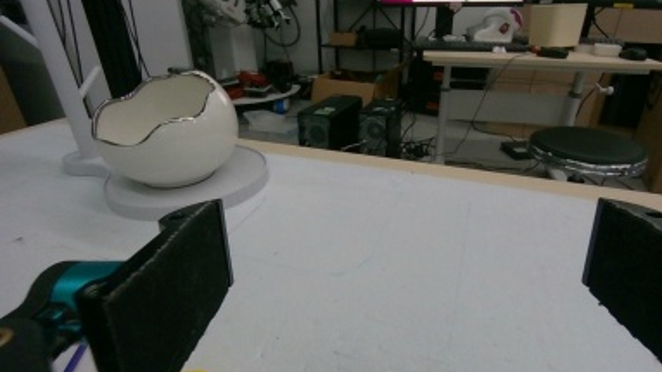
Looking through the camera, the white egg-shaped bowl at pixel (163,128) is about 32.6cm away.
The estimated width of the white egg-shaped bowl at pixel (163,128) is 12.5cm.
